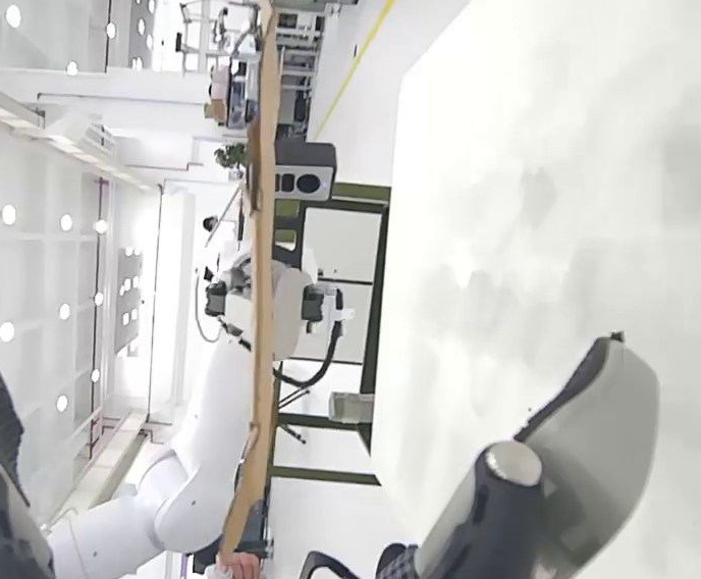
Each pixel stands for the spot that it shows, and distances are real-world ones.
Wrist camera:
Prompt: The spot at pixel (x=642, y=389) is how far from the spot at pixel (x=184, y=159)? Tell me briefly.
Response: Best guess: 6919 millimetres.

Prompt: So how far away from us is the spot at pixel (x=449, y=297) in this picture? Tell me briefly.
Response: Its depth is about 536 millimetres.

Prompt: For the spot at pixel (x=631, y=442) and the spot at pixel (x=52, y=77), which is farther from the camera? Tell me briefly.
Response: The spot at pixel (x=52, y=77), it's more distant.

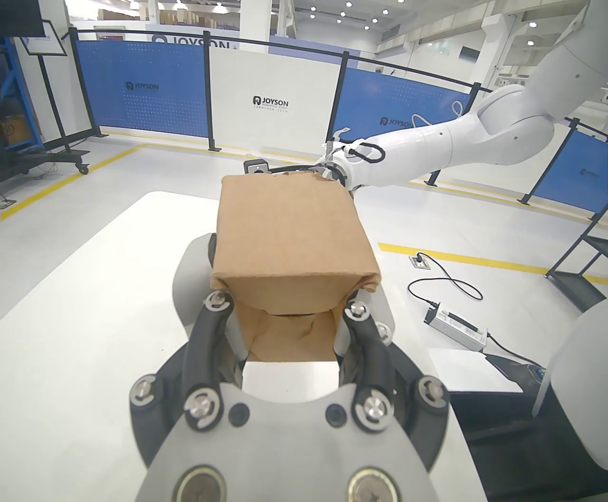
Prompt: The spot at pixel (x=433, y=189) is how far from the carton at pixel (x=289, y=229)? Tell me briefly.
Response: Best guess: 3390 millimetres.

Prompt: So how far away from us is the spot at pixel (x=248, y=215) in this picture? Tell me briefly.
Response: Its depth is about 114 millimetres.

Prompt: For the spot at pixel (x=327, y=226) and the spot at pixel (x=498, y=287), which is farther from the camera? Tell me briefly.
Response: The spot at pixel (x=498, y=287), it's more distant.

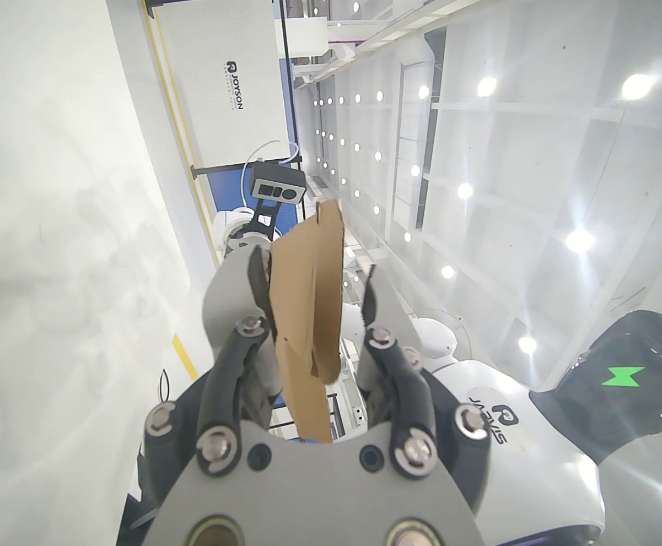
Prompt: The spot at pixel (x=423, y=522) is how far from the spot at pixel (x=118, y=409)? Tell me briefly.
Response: Best guess: 425 millimetres.

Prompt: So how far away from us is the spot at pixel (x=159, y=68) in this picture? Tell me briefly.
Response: Its depth is about 2176 millimetres.

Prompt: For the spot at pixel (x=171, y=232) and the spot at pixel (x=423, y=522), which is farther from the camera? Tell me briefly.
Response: The spot at pixel (x=171, y=232), it's more distant.

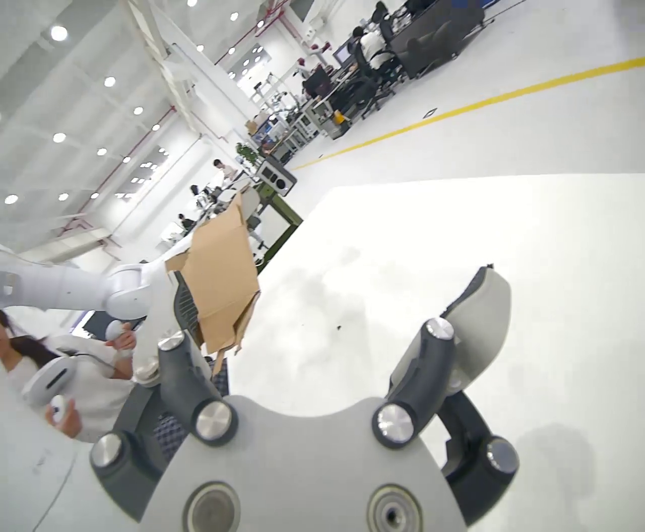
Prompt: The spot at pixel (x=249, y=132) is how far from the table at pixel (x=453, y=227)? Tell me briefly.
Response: Best guess: 5326 millimetres.

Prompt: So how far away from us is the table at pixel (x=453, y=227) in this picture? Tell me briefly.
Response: Its depth is about 344 millimetres.

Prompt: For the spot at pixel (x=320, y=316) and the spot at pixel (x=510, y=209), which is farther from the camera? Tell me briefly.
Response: The spot at pixel (x=320, y=316), it's more distant.

